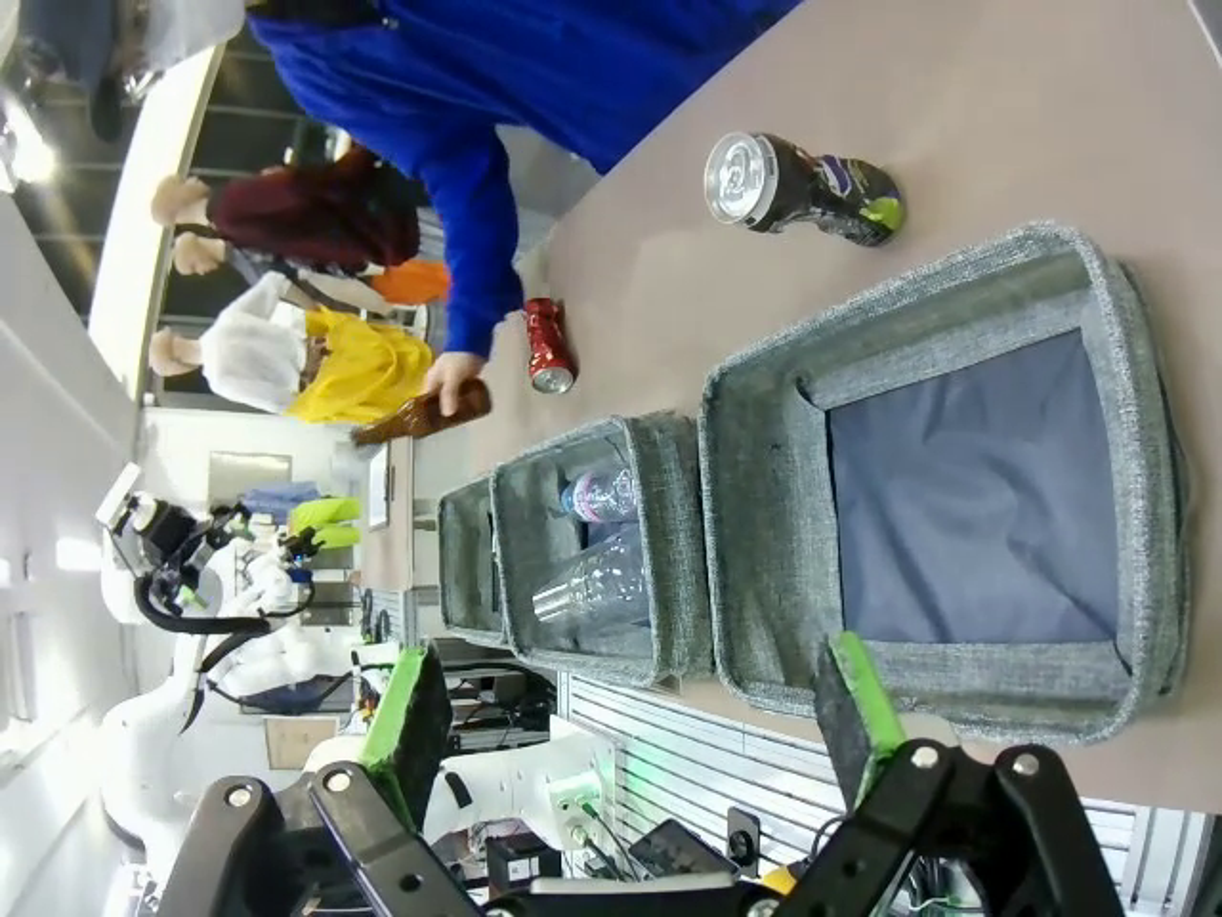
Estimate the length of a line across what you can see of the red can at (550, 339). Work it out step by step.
Actual span ≈ 12.6 cm
Edge pixels: (547, 298), (554, 393)
Span in the image = √((554 - 547)² + (393 - 298)²) = 95 px
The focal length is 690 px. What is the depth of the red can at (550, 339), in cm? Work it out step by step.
Depth = focal length · actual span / span in the image = 690 · 12.6 / 95 = 91.5 cm
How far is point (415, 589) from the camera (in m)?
2.553
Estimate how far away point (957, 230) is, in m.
0.371
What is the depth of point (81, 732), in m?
2.951
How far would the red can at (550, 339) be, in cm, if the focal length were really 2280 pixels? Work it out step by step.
Depth = focal length · actual span / span in the image = 2280 · 12.6 / 95 = 302.4 cm
